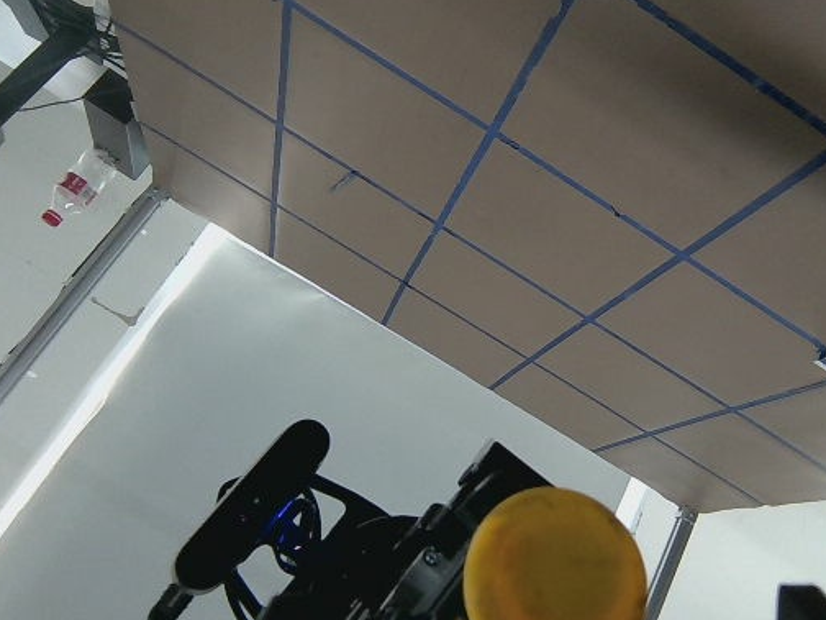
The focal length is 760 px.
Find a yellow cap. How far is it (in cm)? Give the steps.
Location: (554, 586)
Opposite edges: (463, 575), (644, 596)
Apparent span = √((644 - 463)² + (596 - 575)²) = 182 px
Actual span ≈ 3.9 cm
Depth = focal length × actual span / apparent span = 760 × 3.9 / 182 = 16.3 cm
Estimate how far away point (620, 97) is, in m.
0.66
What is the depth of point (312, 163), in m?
1.02
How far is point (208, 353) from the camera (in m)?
2.28
